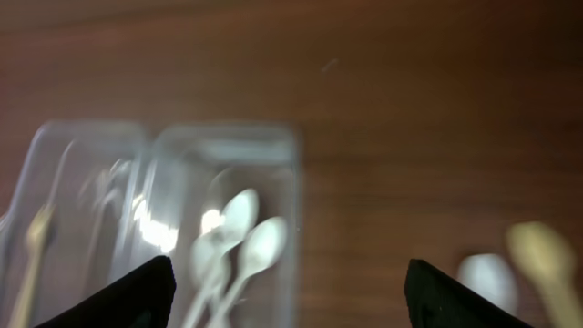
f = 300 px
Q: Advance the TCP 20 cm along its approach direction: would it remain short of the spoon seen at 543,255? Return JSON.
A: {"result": false}
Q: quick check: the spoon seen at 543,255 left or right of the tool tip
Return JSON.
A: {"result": "right"}
